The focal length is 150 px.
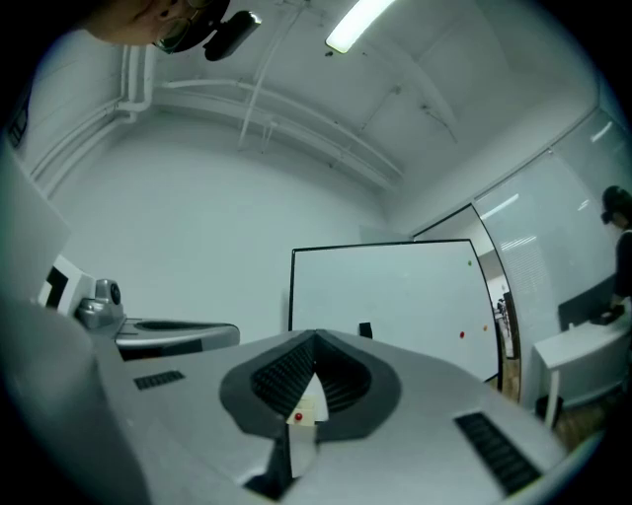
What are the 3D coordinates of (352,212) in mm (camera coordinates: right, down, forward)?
(489, -574, 2010)

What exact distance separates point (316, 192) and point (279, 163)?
0.573 m

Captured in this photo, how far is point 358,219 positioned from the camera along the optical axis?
203.2 centimetres

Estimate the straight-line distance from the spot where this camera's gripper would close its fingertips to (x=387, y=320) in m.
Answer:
0.683

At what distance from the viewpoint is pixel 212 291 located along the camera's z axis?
802 millimetres

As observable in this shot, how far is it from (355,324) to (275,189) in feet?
4.516

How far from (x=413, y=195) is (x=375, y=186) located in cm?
74.1

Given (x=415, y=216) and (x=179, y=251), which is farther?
(x=415, y=216)

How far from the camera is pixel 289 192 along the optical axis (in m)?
1.497

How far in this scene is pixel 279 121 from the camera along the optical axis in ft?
4.195

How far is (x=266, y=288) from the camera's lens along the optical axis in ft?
3.290

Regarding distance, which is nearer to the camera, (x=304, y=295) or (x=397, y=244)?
(x=304, y=295)

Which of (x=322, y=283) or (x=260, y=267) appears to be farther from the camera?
(x=260, y=267)

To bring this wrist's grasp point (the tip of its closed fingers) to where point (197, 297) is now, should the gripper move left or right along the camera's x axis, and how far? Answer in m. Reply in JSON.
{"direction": "left", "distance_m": 0.708}

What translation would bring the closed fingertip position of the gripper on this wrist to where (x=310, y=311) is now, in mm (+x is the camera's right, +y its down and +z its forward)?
(-24, 227, 587)

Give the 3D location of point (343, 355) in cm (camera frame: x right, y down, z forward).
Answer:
(1.4, 5.6, 7.2)

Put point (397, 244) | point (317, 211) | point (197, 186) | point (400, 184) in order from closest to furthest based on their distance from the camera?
point (397, 244) → point (197, 186) → point (317, 211) → point (400, 184)

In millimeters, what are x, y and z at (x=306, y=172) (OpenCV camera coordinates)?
(-137, -1072, 1812)

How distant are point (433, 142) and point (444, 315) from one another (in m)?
2.668

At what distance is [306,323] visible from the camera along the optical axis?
2.194 ft

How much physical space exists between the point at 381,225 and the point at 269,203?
73.26 inches

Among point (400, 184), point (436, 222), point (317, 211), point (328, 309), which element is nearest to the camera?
point (328, 309)

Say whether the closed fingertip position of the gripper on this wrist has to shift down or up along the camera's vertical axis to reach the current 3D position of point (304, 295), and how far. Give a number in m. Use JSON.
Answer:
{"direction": "down", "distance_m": 0.158}

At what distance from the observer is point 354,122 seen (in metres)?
1.665

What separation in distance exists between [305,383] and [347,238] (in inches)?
66.81

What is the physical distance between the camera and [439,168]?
1670mm

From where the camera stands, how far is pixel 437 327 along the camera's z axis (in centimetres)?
57.8
